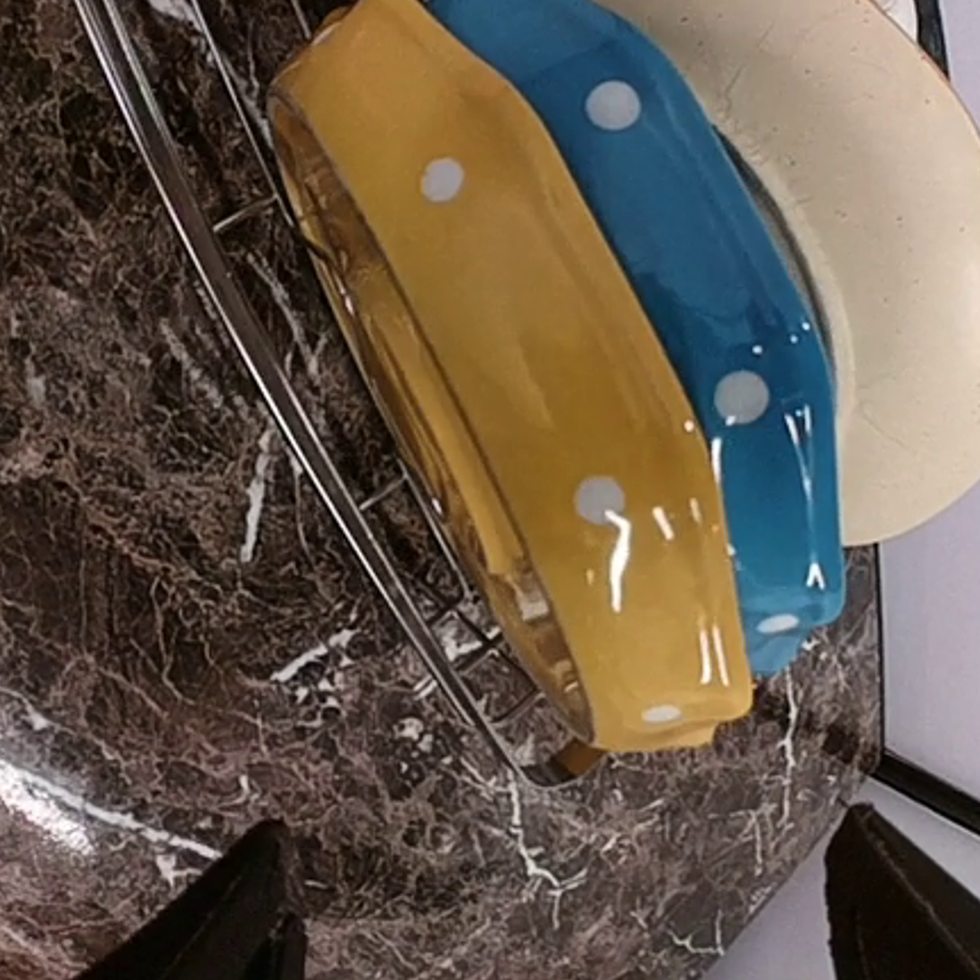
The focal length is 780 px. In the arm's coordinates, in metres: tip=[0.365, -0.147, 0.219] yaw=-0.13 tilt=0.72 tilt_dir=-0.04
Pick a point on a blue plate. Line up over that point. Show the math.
Blue plate: at (667, 194)
Where the gripper would land: (159, 455)
Gap right in the image ~ 0.042 m
Gap up in the image ~ 0.079 m
Image right, in the arm's axes = (cos(yaw), sin(yaw)) = (cos(-0.13), sin(-0.13)) = (0.992, -0.130)
Image up, in the arm's axes = (-sin(yaw), cos(yaw)) = (0.130, 0.992)
Move = gap right * image right + gap up * image up = 0.042 * (0.992, -0.130) + 0.079 * (0.130, 0.992) = (0.052, 0.073) m
Goal = tip + move = (0.365, -0.147) + (0.052, 0.073) = (0.417, -0.074) m
Length of the move = sqrt(0.052**2 + 0.073**2) = 0.090 m
Already lined up (within 0.02 m)? 0.090 >= 0.02, so no
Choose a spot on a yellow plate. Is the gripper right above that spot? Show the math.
Yellow plate: at (510, 353)
Where the gripper would land: (159, 455)
Gap right in the image ~ 0.016 m
Gap up in the image ~ 0.059 m
Image right, in the arm's axes = (cos(yaw), sin(yaw)) = (cos(-0.13), sin(-0.13)) = (0.992, -0.130)
Image up, in the arm's axes = (-sin(yaw), cos(yaw)) = (0.130, 0.992)
Move = gap right * image right + gap up * image up = 0.016 * (0.992, -0.130) + 0.059 * (0.130, 0.992) = (0.024, 0.056) m
Goal = tip + move = (0.365, -0.147) + (0.024, 0.056) = (0.389, -0.091) m
Length of the move = sqrt(0.024**2 + 0.056**2) = 0.061 m
Lined up (within 0.02 m)? 0.061 >= 0.02, so no
